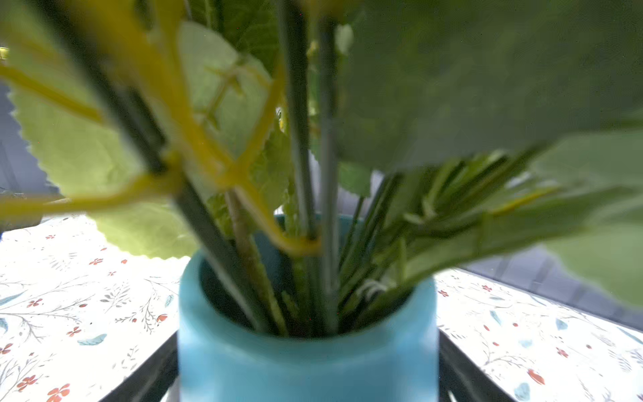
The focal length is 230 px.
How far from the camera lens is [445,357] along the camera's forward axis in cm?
6.8

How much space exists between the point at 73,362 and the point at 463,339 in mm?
455

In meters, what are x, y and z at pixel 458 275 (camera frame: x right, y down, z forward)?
(0.277, 0.140, 0.419)

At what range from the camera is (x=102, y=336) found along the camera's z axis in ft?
0.839

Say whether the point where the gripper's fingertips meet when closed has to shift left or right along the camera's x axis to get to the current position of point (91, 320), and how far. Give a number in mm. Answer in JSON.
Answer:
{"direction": "left", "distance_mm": 261}

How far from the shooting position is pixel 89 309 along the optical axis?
284mm

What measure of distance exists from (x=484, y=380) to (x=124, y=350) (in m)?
0.330

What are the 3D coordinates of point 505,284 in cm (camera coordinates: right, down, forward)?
(35.7, 15.2, 41.1)

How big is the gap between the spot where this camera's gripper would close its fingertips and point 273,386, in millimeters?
43

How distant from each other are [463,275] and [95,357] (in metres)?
0.544

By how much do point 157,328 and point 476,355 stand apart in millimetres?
395

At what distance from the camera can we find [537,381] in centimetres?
26.4

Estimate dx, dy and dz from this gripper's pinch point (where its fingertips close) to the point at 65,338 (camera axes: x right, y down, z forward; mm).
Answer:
(-270, 98, 155)

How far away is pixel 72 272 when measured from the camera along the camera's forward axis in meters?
0.332

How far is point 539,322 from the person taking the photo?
0.342 metres

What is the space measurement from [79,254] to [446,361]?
1.685ft

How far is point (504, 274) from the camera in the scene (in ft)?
1.444

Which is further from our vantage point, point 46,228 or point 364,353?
point 46,228

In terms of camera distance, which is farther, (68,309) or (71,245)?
(71,245)

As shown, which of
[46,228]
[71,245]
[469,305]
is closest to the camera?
[469,305]

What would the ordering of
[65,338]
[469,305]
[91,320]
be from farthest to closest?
1. [469,305]
2. [91,320]
3. [65,338]

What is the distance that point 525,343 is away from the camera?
306 millimetres

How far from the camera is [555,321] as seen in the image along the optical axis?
13.58 inches

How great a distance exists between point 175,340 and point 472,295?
0.454 meters

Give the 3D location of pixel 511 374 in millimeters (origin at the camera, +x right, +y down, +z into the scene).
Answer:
(239, 198, 267)

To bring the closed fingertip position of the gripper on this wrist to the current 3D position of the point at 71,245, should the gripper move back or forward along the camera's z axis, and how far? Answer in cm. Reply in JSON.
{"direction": "forward", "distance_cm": 28.9}

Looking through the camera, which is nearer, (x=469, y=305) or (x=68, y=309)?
(x=68, y=309)
